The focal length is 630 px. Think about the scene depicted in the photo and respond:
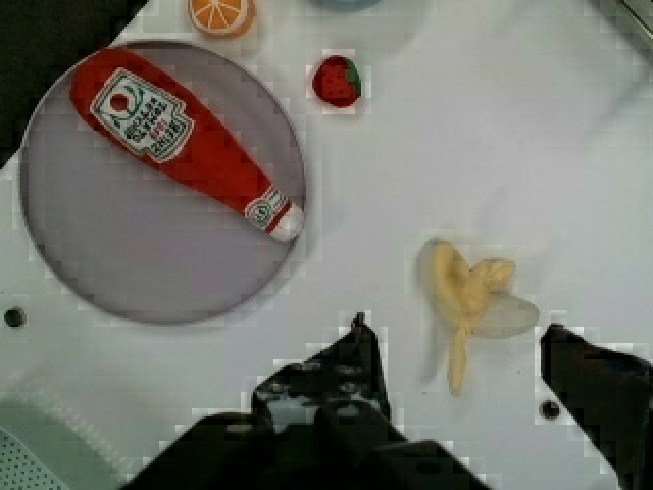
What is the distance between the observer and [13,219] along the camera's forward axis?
57.3 centimetres

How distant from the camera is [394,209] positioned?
22.70 inches

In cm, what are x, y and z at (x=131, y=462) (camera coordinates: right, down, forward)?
(-17.4, 19.5, 57.3)

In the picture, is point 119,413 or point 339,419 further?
point 119,413

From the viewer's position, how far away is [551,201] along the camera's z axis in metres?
0.58

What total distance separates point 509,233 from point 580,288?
0.272ft

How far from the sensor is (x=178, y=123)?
1.690 ft

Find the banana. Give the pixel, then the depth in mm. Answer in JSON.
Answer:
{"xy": [464, 297], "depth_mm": 570}

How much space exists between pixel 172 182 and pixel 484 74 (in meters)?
0.30

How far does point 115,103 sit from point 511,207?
14.00 inches

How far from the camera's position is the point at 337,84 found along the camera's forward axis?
571mm

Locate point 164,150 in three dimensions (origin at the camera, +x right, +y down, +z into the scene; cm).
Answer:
(-13.3, -7.8, 51.8)

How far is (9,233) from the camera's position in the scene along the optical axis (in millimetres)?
573

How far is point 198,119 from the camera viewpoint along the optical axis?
523mm

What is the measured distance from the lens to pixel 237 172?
52.9 cm

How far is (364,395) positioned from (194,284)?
476mm

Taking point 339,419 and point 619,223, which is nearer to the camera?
point 339,419
